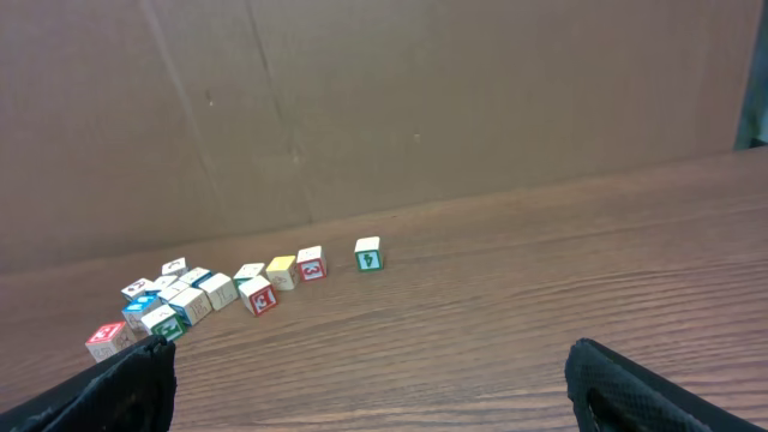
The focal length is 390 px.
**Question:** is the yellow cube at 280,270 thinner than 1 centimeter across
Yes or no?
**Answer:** no

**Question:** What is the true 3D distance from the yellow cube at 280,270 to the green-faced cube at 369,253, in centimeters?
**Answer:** 10.9 centimeters

